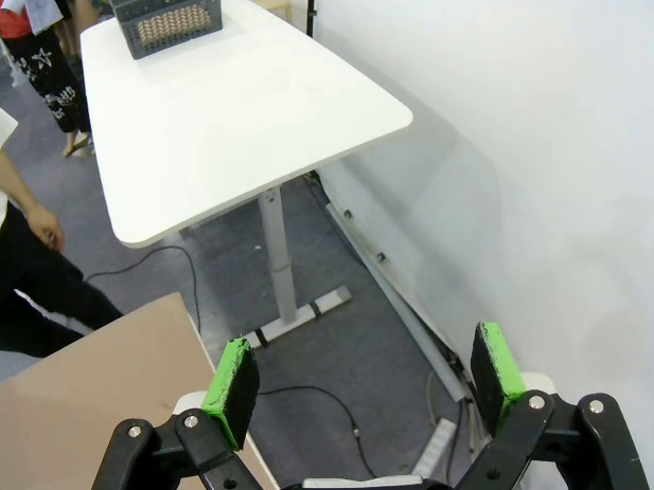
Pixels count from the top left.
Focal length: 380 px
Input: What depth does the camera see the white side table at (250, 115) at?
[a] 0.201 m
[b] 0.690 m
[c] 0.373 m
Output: [b] 0.690 m
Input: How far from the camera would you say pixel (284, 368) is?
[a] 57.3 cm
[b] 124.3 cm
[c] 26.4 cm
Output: [b] 124.3 cm
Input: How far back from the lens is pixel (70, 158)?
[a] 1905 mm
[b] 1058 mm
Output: [a] 1905 mm
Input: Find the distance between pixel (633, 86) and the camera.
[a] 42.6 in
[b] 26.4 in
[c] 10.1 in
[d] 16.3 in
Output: [d] 16.3 in
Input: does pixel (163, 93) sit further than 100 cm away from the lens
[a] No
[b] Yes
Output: [a] No
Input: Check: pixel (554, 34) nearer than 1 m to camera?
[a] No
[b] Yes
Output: [b] Yes
